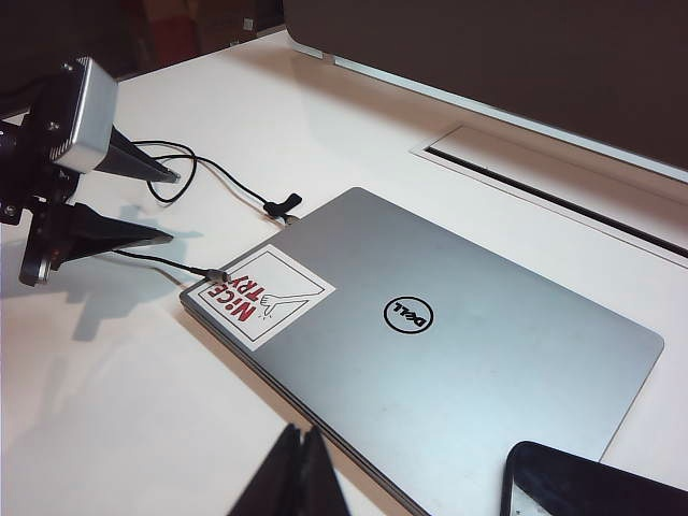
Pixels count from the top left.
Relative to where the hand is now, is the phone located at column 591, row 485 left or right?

Right

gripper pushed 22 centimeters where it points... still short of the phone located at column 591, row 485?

No

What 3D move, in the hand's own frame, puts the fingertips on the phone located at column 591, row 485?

Right 14.6 centimeters, down 17.9 centimeters, forward 11.3 centimeters

